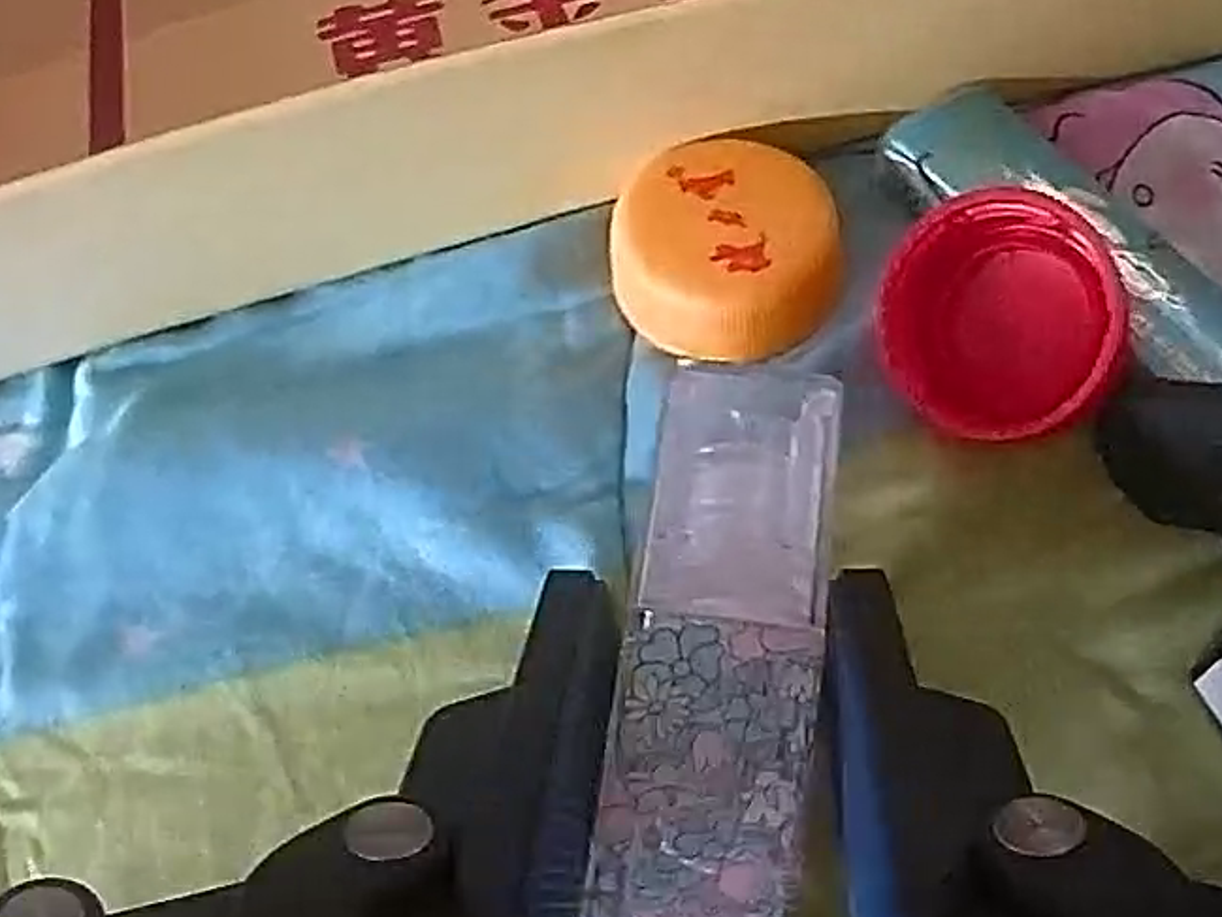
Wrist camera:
Which way does the red cap at (1002, 296) travel if it's shoved inward, toward the photo's middle, left or right? Return JSON.

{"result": "left"}

Suppose a calibration error shifted a marker from the red cap at (1002, 296) to the orange cap at (720, 228). In which direction is the shift, right or left? Return JSON.

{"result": "left"}

